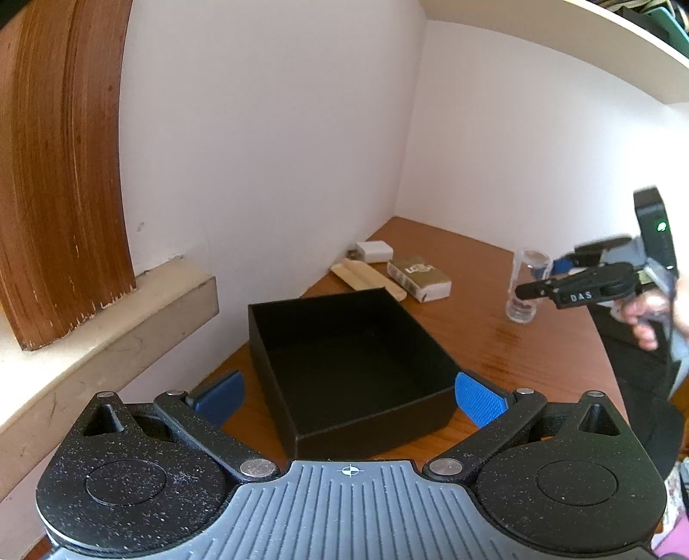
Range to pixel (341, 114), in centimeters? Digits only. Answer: 29.1
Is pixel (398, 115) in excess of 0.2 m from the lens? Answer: yes
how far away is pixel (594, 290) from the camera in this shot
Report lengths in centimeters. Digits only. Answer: 21.8
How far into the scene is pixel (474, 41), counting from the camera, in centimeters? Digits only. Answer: 41.5
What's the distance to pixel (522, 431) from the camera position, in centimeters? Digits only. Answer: 7.1
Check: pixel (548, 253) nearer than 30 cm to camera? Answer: no
